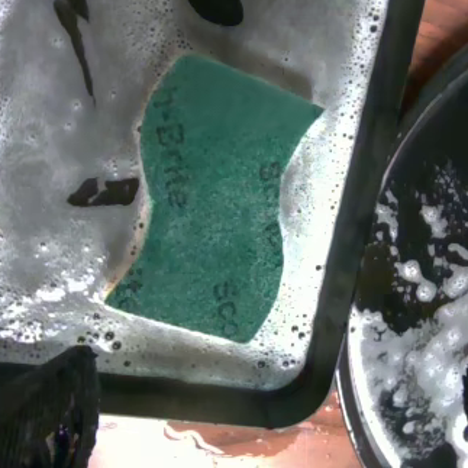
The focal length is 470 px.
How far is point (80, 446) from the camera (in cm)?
8.9
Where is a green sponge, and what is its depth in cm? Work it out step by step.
Pixel: (226, 125)
Endpoints: (181, 326), (242, 74)
Apparent size = √((242 − 181)² + (326 − 74)²) = 259 px
Real size ≈ 11.3 cm
Distance = focal length × real size ÷ apparent size = 470 × 11.3 ÷ 259 = 20.5 cm
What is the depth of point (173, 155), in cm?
19.7
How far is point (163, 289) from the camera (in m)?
0.201
